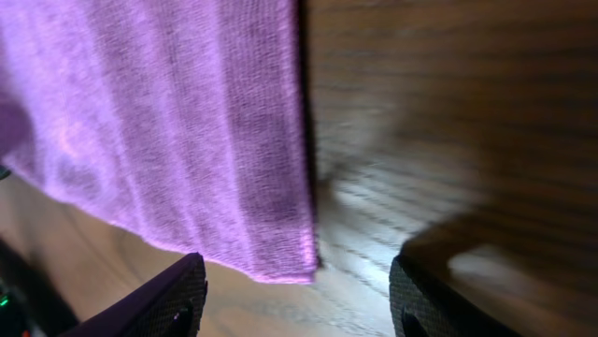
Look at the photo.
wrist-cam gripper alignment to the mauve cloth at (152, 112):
left 2.7 inches / up 1.4 inches
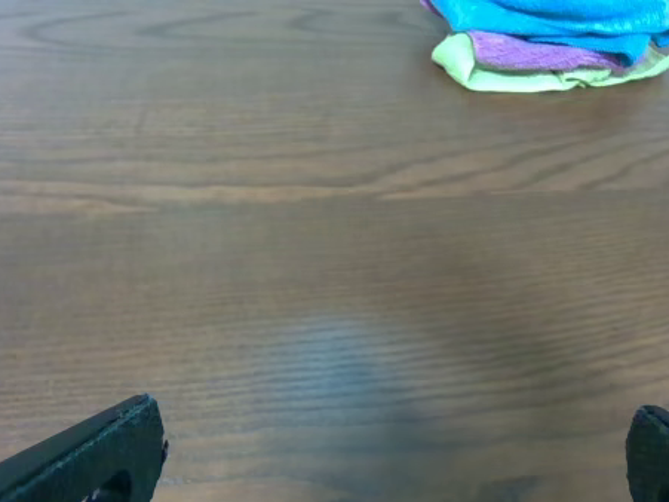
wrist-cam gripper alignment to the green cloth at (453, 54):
right 1.9 inches / up 2.6 inches
